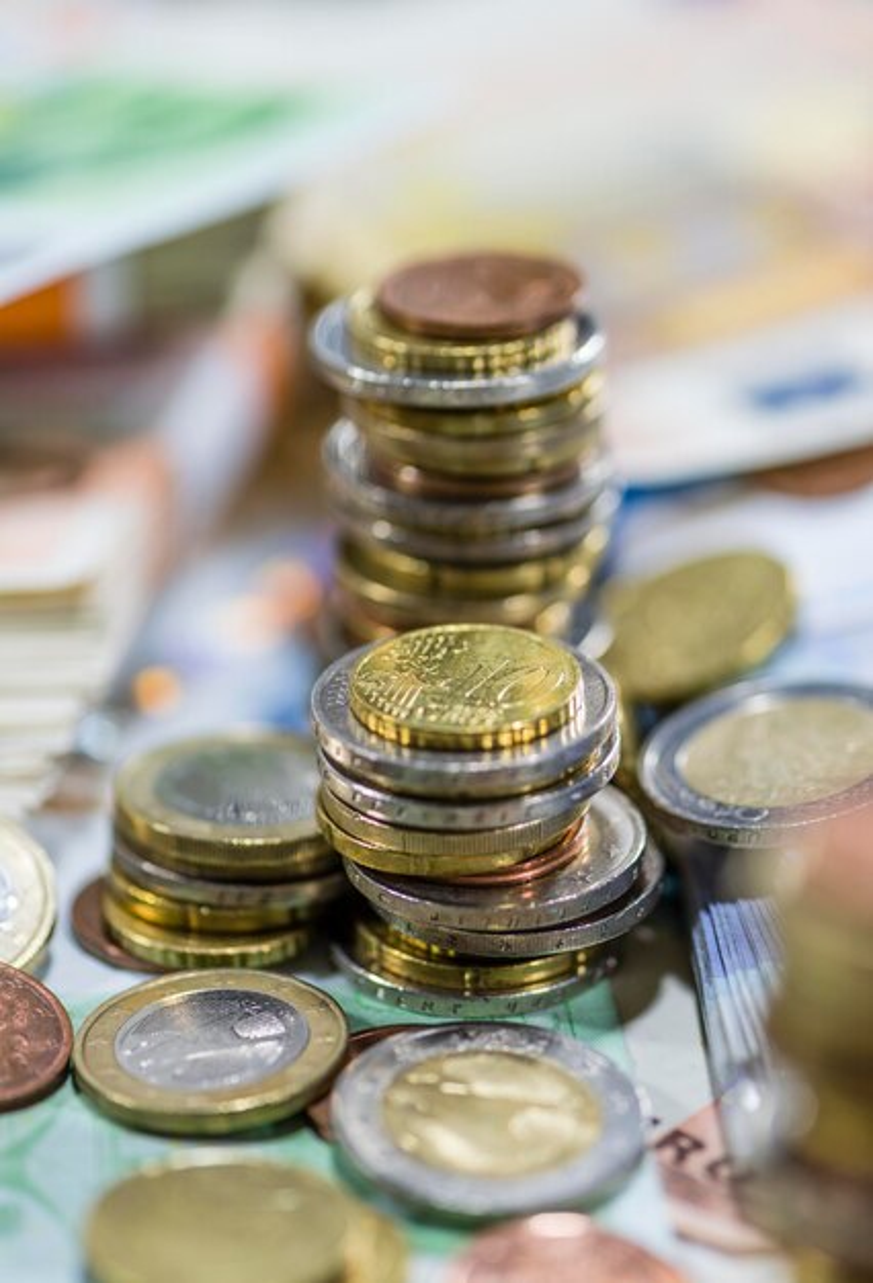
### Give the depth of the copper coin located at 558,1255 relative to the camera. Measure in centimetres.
about 24.6 centimetres

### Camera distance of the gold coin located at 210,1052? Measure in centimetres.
about 27.0 centimetres

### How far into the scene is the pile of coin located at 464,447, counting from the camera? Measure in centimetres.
about 31.3 centimetres

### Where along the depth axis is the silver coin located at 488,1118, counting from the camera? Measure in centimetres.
about 25.9 centimetres

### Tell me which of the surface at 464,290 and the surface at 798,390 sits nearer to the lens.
the surface at 464,290

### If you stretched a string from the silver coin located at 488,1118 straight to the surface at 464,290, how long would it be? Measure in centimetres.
about 9.9 centimetres

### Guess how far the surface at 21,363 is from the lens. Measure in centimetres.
about 41.0 centimetres

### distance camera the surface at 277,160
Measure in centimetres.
about 41.8 centimetres

